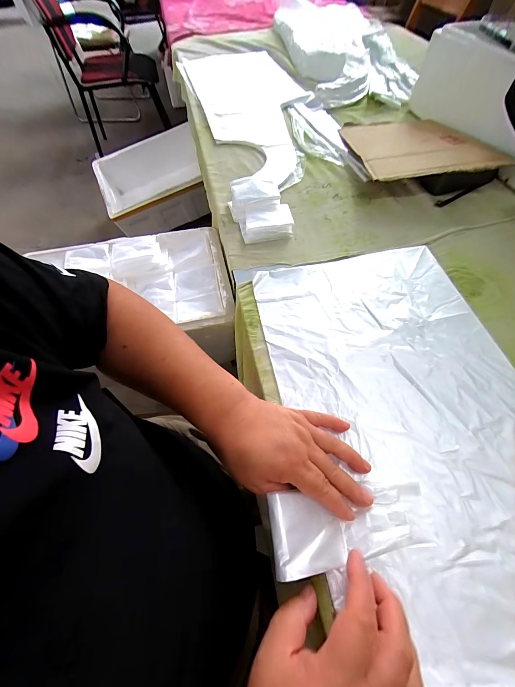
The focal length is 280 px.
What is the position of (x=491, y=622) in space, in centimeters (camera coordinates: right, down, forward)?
(20.6, 24.5, 24.2)

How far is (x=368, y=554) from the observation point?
26.2 centimetres

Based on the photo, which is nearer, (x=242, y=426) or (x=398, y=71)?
(x=242, y=426)

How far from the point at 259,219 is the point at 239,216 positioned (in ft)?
0.165

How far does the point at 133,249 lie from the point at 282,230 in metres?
0.307

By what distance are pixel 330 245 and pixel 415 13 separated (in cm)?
215.6

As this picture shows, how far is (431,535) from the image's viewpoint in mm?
273

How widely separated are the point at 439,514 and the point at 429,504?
1.3 centimetres

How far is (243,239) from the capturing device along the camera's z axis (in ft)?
1.660

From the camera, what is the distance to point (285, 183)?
0.594 meters

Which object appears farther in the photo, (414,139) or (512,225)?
(414,139)

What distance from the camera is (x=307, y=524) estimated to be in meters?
0.256

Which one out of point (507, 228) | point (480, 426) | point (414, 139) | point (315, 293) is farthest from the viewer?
point (414, 139)

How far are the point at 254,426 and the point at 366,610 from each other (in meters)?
0.156

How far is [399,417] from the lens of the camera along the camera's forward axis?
0.336 metres

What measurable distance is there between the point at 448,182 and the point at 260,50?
2.694 ft

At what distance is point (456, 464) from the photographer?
1.009 ft

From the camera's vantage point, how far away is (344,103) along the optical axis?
2.495 ft

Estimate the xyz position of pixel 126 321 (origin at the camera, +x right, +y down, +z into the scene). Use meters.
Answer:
(-0.143, -0.024, 0.301)

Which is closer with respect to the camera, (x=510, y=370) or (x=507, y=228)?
(x=510, y=370)

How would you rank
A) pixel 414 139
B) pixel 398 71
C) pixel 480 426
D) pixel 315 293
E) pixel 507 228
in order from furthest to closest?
pixel 398 71 > pixel 414 139 > pixel 507 228 > pixel 315 293 > pixel 480 426

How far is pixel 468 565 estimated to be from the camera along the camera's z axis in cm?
26.3

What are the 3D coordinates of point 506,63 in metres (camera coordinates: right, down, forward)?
(0.500, -0.562, 0.553)
